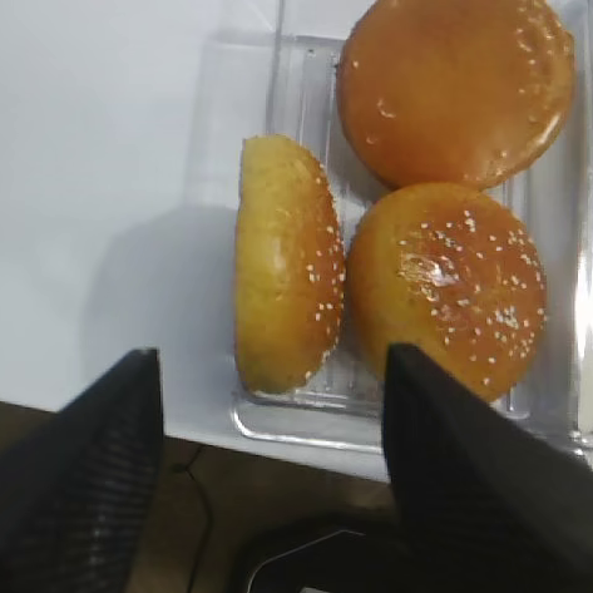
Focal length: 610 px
- fingertips to the sesame bun located at x=456, y=87 along approach axis: 0.16 metres.
- end effector aim correction toward the sesame bun located at x=456, y=87: Right 0.08 metres, up 0.05 metres.
